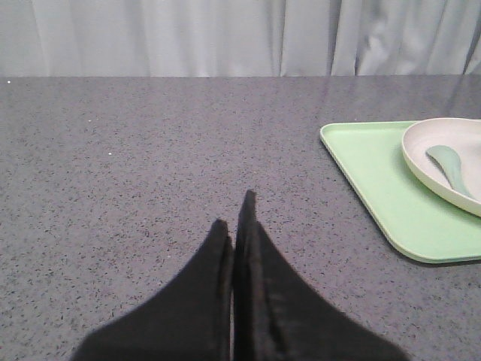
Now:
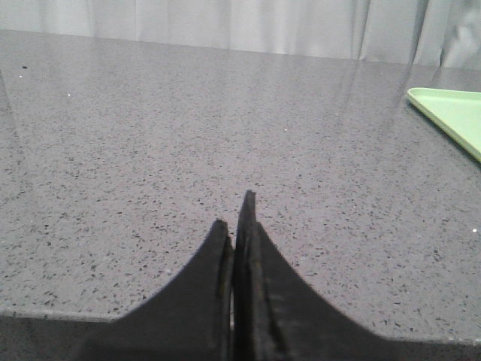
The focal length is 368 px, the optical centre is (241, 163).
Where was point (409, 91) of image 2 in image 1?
[322, 130]
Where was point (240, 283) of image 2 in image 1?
on the gripper
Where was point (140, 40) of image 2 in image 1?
[51, 74]
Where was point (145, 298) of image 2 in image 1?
out of view
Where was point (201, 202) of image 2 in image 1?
hidden
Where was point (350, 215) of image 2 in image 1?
hidden
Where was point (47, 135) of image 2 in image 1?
out of view
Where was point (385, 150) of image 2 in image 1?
[296, 219]
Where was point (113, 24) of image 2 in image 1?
[18, 61]
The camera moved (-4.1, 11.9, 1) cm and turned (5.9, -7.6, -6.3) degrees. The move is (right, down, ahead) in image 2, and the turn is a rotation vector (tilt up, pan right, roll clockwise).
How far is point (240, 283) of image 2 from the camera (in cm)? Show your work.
In image 1: it moves with the camera, so can't triangulate
Estimated depth ≈ 10.1 cm
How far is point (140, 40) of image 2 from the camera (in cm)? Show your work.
In image 1: (51, 74)
Lens distortion: small
Without the rotation = (51, 74) rotated by (-5.9, 7.6, 6.3) degrees = (120, 101)
Disparity in y = 101 - 40 = 61 px
Pixels from centre = 101 - 163 = -62 px
Depth = (focal length × move down - pixels from centre × move ahead) / disparity = (368 × 11.9 - (-62) × 1) / 61 = (4379.2 - (-62)) / 61 = 4441.2 / 61 = 72.8 cm
